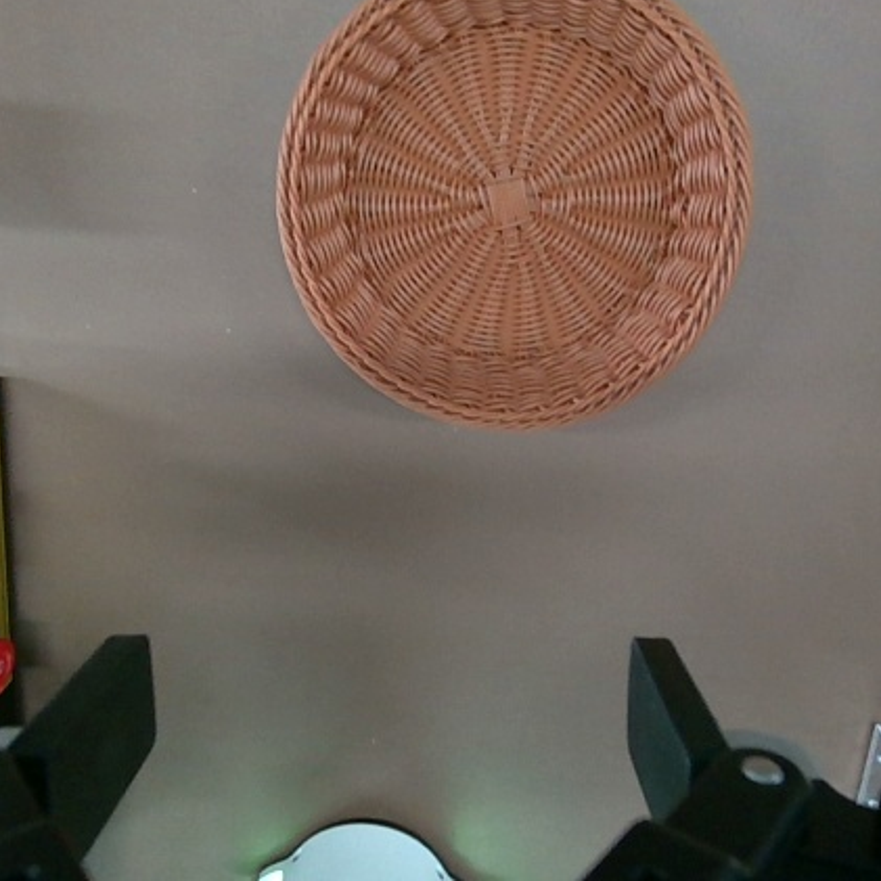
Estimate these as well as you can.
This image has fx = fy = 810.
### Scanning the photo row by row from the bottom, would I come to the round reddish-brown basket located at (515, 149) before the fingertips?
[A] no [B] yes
[A]

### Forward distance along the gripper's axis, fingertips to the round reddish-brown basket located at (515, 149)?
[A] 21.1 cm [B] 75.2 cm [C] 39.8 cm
[C]

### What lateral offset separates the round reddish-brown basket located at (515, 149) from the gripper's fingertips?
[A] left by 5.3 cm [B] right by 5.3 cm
[B]

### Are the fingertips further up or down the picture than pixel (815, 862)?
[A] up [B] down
[A]

